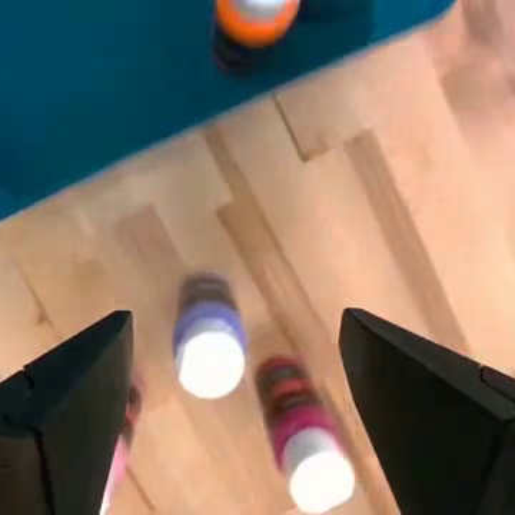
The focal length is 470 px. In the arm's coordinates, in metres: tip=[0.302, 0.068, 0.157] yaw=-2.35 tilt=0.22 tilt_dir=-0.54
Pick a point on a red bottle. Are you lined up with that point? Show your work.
Red bottle: pixel (302, 435)
Where the gripper would land: (236, 245)
Error right in the image ~ 0.029 m
Error up in the image ~ -0.075 m
Image right, in the arm's axes = (cos(yaw), sin(yaw)) = (cos(-2.35), sin(-2.35)) = (-0.703, -0.711)
Image up, in the arm's axes = (-sin(yaw), cos(yaw)) = (0.711, -0.703)
Move = error right * image right + error up * image up = 0.029 * (-0.703, -0.711) + (-0.075) * (0.711, -0.703) = (-0.074, 0.032) m
New position = tip + move = (0.302, 0.068) + (-0.074, 0.032) = (0.228, 0.100) m
Distance to move = sqrt((-0.074)**2 + 0.032**2) = 0.081 m
Lined up (within 0.02 m)? 0.081 >= 0.02, so no
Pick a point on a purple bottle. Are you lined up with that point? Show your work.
Purple bottle: pixel (209, 344)
Where the gripper would land: (236, 245)
Error right in the image ~ -0.011 m
Error up in the image ~ -0.027 m
Image right, in the arm's axes = (cos(yaw), sin(yaw)) = (cos(-2.35), sin(-2.35)) = (-0.703, -0.711)
Image up, in the arm's axes = (-sin(yaw), cos(yaw)) = (0.711, -0.703)
Move = error right * image right + error up * image up = -0.011 * (-0.703, -0.711) + (-0.027) * (0.711, -0.703) = (-0.011, 0.027) m
New position = tip + move = (0.302, 0.068) + (-0.011, 0.027) = (0.291, 0.095) m
Distance to move = sqrt((-0.011)**2 + 0.027**2) = 0.029 m
Lined up (within 0.02 m)? 0.029 >= 0.02, so no
